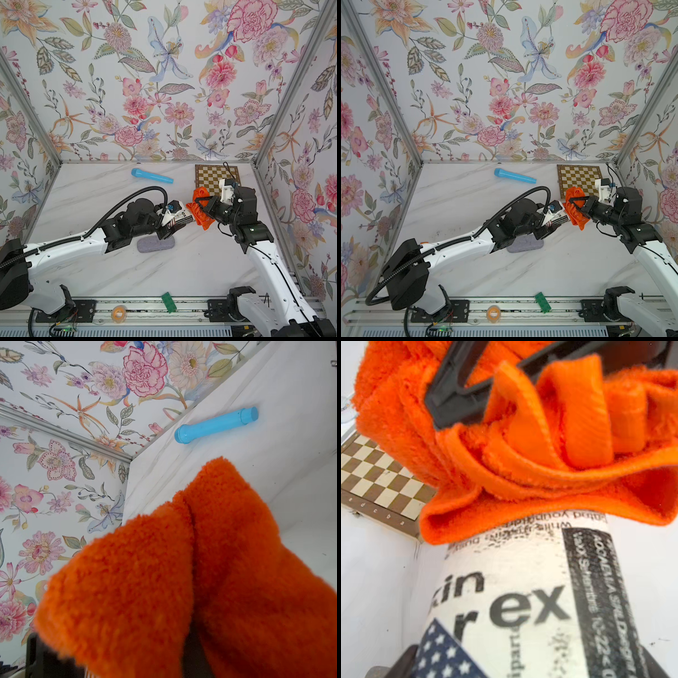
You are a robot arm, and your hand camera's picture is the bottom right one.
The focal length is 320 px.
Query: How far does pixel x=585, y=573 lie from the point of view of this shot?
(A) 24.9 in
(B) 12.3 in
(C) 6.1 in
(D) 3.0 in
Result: D
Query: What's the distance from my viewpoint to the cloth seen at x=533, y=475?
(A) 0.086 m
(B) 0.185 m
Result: A
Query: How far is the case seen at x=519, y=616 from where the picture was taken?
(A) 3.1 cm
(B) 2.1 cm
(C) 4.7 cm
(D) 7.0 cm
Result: D
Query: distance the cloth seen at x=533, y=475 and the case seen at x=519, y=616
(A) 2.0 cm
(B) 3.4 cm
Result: B
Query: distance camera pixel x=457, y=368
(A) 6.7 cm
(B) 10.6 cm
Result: B
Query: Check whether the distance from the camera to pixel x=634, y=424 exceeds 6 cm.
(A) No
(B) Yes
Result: B
